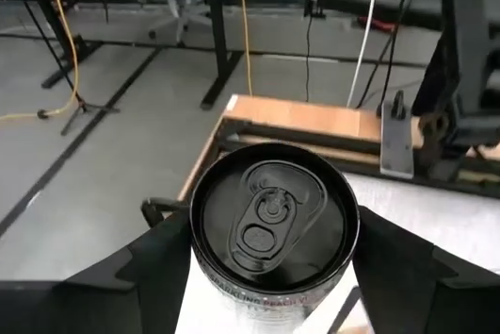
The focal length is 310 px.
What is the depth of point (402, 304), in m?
0.07
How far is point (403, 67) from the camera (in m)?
2.14
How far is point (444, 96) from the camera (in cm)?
40.5
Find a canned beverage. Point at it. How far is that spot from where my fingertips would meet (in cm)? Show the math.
Where the fingertips would meet: at (263, 220), depth ≈ 11.0 cm
Canned beverage: at (275, 221), depth ≈ 9.9 cm
Forward = object depth − fingertip depth = 9.9 − 11.0 = -1.1 cm
Right of the fingertips ≈ 0.3 cm
Down from the fingertips ≈ -0.2 cm
Distance = √(forward² + right² + down²) = √((-1.1)² + 0.3² + (-0.2)²) = 1.2 cm
